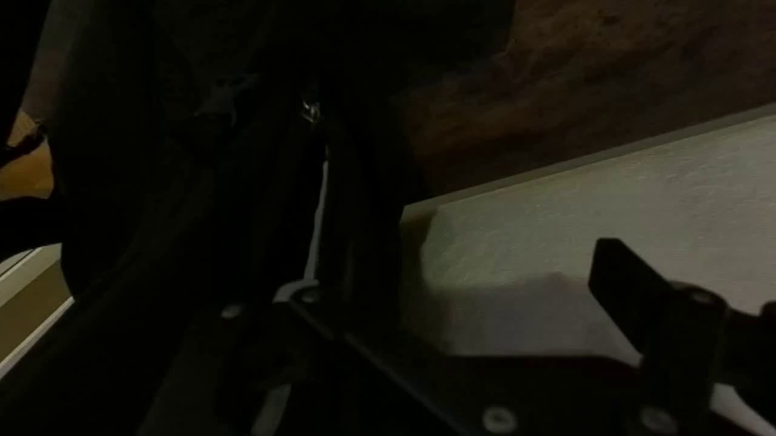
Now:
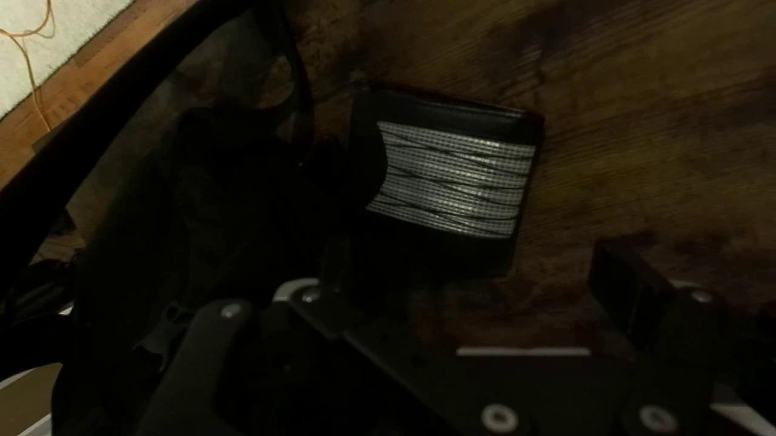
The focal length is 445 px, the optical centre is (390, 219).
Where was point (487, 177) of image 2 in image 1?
out of view
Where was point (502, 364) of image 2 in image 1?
on the gripper
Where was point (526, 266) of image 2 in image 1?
[524, 34]
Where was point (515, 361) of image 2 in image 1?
on the gripper
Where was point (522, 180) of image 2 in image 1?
out of view
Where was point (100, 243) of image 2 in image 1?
[72, 98]
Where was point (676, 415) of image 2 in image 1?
on the gripper
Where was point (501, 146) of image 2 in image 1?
out of view
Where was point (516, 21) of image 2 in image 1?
out of view
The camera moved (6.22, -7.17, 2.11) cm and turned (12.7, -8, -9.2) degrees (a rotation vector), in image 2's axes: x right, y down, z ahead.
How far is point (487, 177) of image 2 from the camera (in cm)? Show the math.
Match in image 1: out of view, so can't triangulate
Estimated depth ≈ 25.7 cm
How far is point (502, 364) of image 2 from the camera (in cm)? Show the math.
Match in image 1: it moves with the camera, so can't triangulate
Estimated depth ≈ 9.2 cm
